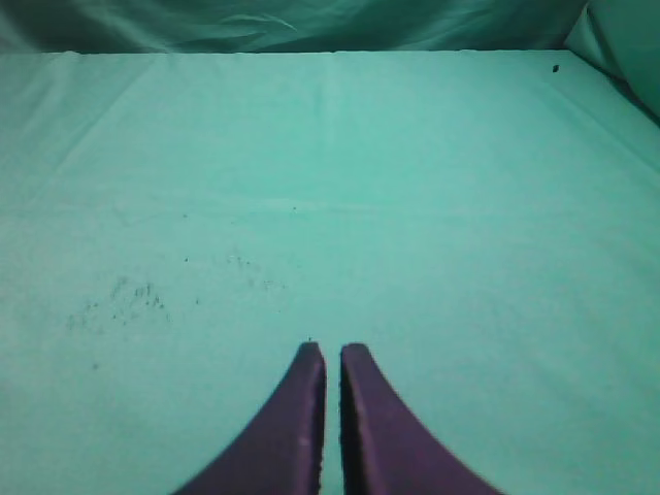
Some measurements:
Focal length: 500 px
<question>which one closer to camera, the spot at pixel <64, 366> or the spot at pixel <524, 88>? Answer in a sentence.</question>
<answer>Between the spot at pixel <64, 366> and the spot at pixel <524, 88>, the one closer to the camera is the spot at pixel <64, 366>.</answer>
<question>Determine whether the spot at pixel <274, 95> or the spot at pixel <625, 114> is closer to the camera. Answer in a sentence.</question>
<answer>Between the spot at pixel <274, 95> and the spot at pixel <625, 114>, the one more in the foreground is the spot at pixel <625, 114>.</answer>
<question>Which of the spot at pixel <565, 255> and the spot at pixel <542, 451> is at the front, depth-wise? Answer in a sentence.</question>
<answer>The nearer to the camera, of the spot at pixel <565, 255> and the spot at pixel <542, 451>, is the spot at pixel <542, 451>.</answer>
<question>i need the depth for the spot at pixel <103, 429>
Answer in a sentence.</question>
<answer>The camera sees the spot at pixel <103, 429> at a depth of 25.7 cm.</answer>
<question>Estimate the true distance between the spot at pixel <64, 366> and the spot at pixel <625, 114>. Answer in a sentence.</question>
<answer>The distance separating the spot at pixel <64, 366> and the spot at pixel <625, 114> is roughly 51.3 cm.</answer>
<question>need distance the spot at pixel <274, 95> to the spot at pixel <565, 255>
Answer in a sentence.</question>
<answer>The estimated distance from the spot at pixel <565, 255> to the spot at pixel <274, 95> is 35.7 cm.</answer>
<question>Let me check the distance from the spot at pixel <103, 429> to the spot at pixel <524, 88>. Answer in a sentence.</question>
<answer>distance from the spot at pixel <103, 429> to the spot at pixel <524, 88> is roughly 50.2 cm</answer>
